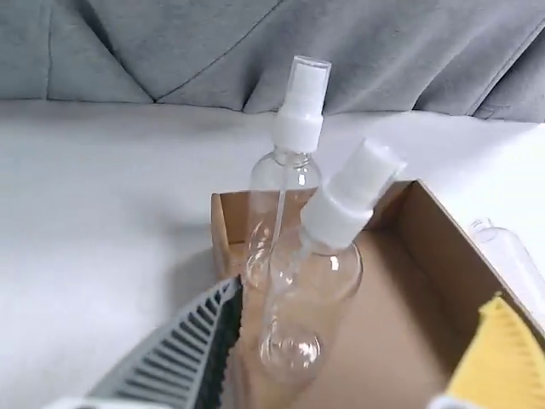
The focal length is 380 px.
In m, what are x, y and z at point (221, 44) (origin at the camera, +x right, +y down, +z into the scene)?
(-0.046, -0.144, 0.344)

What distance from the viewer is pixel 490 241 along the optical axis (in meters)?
0.313

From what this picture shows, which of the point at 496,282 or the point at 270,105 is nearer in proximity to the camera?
the point at 496,282

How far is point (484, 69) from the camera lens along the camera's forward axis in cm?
42.0

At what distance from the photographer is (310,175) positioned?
0.688 ft

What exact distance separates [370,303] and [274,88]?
24.0 cm

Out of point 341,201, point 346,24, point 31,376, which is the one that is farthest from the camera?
point 346,24

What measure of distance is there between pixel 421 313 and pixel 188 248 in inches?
6.62

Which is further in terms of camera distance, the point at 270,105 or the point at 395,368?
the point at 270,105

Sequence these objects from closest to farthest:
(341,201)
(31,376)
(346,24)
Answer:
(341,201)
(31,376)
(346,24)

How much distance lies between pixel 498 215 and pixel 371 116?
17.5 cm

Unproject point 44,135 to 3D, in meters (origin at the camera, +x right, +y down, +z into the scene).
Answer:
(-0.216, -0.066, 0.363)

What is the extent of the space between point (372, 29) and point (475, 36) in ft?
0.369

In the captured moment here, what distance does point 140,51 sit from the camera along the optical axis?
0.348 m

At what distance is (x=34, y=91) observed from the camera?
38.8 cm

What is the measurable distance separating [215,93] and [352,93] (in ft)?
0.495

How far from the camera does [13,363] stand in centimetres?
21.1

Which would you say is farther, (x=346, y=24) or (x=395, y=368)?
(x=346, y=24)

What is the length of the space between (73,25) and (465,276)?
35.3cm

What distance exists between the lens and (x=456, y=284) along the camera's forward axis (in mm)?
255

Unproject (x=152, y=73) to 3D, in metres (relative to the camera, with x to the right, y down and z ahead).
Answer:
(-0.119, -0.129, 0.379)

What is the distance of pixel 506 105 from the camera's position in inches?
18.12

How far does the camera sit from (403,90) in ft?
1.429
